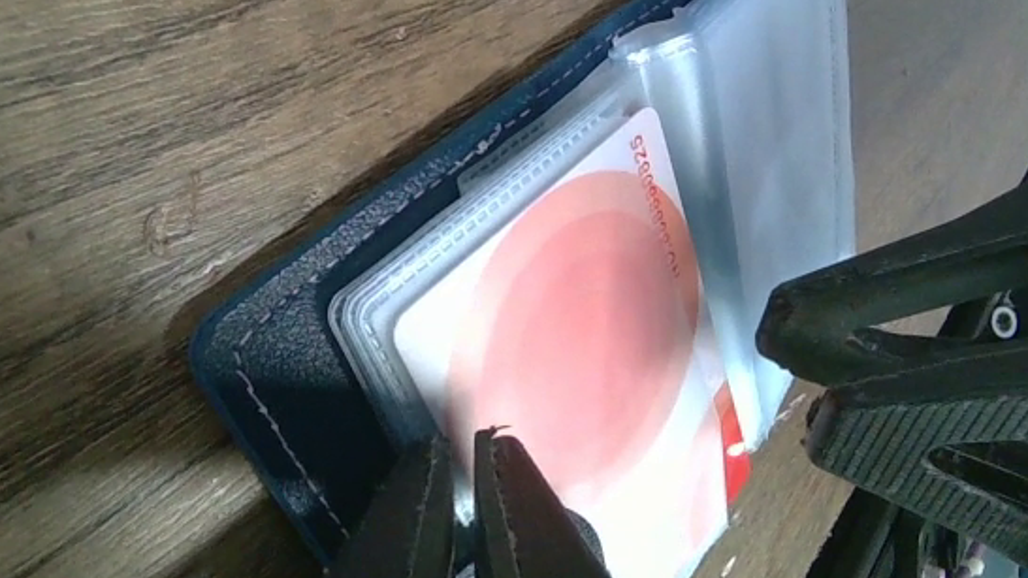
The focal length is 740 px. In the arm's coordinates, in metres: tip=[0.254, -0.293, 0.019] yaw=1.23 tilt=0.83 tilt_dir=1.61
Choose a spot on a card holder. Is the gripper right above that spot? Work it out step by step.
Card holder: at (270, 366)
Going straight down, the gripper lands at: (462, 481)
Gap right in the image ≈ -0.023 m
Gap up in the image ≈ 0.020 m
Image right, in the arm's axes = (cos(yaw), sin(yaw)) = (cos(1.23), sin(1.23)) = (0.334, 0.942)
Image up, in the arm's axes = (-sin(yaw), cos(yaw)) = (-0.942, 0.334)
Move = gap right · image right + gap up · image up = -0.023 · (0.334, 0.942) + 0.020 · (-0.942, 0.334) = (-0.027, -0.015) m
New position = tip + move = (0.254, -0.293) + (-0.027, -0.015) = (0.227, -0.308) m
Length of the move = √((-0.027)² + (-0.015)²) = 0.031 m
Lined up (within 0.02 m)? 0.031 ≥ 0.02, so no
